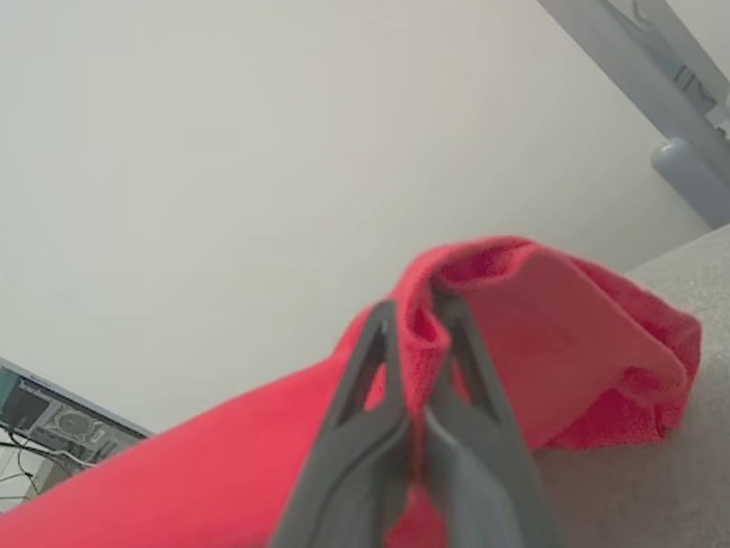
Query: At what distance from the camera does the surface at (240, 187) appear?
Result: 28 in
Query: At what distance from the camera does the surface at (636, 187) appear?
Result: 26 in
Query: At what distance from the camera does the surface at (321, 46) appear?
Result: 23 in
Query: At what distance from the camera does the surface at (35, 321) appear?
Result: 38 in
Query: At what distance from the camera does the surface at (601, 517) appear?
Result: 12 in
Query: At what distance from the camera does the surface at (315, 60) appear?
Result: 23 in
